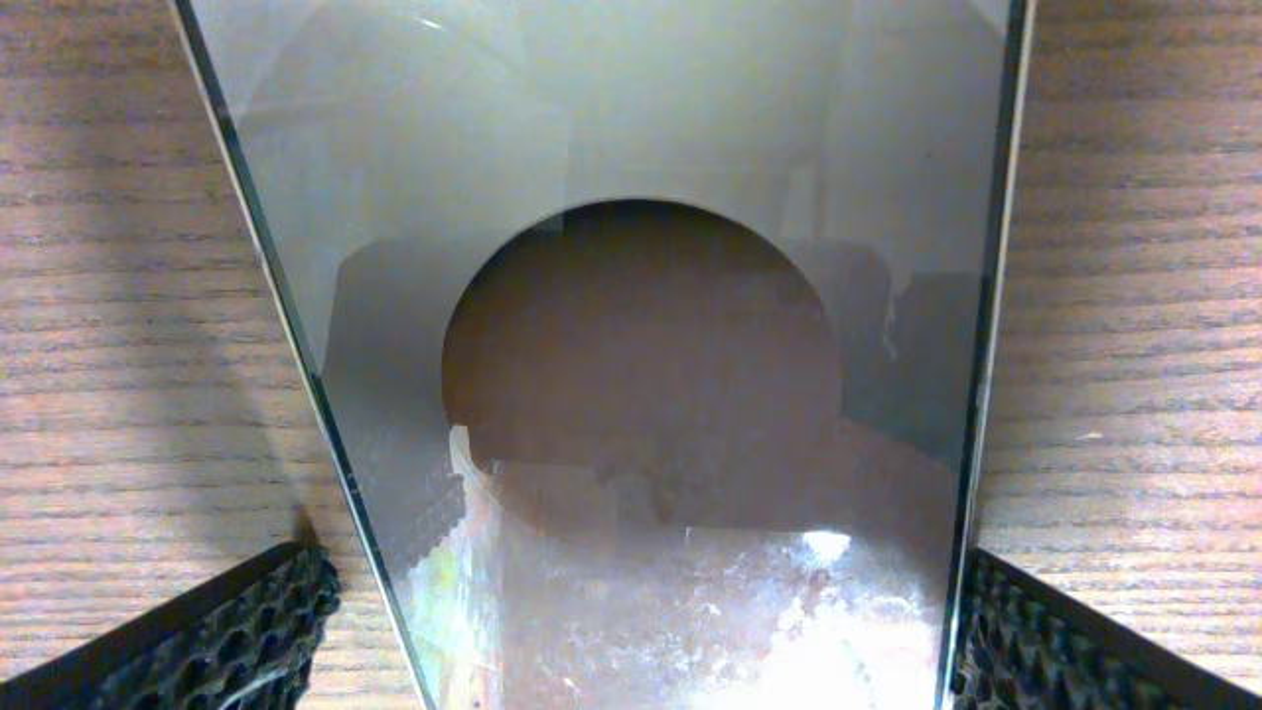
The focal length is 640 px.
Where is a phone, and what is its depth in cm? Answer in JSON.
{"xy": [628, 215], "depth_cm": 7.2}
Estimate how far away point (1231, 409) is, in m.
0.082
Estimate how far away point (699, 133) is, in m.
0.069
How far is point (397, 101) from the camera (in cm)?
6.8
